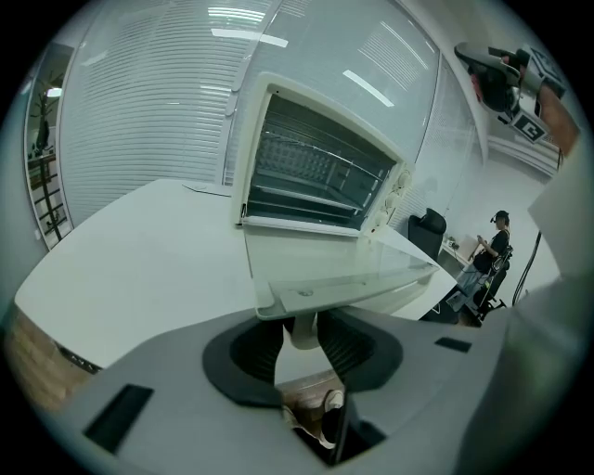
- real distance the point at <420, 194> to the point at <349, 224> (cm): 98.0
- distance camera to the point at <420, 194> (cm): 87.2
- the point at <380, 123> camera range (cm): 53.6
- line length the point at <372, 186> to the point at <380, 123> (cm): 52.1
- camera-to-point at <228, 158> distance (cm): 47.4
- proximity winner the point at <349, 224> vs the point at <272, 217>: point at <272, 217>
- the point at <197, 224> depth value (cm): 25.2
- true distance the point at <197, 224> to the point at <228, 158> (cm): 36.5
